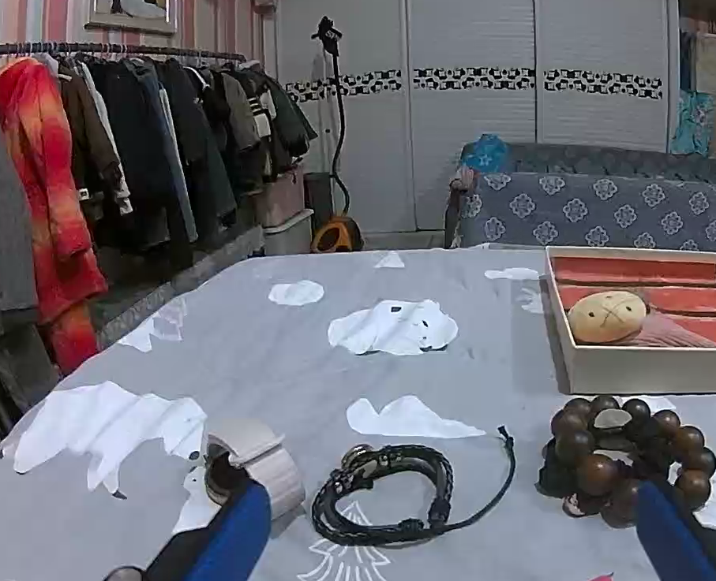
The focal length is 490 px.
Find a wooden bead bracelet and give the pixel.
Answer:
(627,456)

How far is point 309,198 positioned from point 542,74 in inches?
74.19

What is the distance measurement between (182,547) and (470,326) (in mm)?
342

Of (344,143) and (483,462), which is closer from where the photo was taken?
(483,462)

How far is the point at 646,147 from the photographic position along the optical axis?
119.23 inches

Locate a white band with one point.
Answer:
(260,460)

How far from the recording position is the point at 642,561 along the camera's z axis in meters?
0.154

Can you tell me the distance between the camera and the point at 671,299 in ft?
1.313

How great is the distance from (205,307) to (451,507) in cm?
35.1

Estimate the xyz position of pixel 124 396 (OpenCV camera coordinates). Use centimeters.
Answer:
(-18.5, 7.5, 34.1)

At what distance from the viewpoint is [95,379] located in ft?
1.195

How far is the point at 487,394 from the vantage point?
0.978 ft

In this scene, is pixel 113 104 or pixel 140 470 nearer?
pixel 140 470

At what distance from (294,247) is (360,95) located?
1301 mm

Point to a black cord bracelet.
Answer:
[399, 496]

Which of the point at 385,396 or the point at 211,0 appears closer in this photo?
the point at 385,396

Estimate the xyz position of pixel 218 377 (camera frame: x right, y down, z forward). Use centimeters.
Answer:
(-10.8, 6.3, 35.8)

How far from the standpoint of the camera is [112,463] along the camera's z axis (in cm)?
26.7

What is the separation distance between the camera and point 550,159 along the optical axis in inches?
113.23

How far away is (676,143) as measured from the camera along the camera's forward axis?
9.599 ft
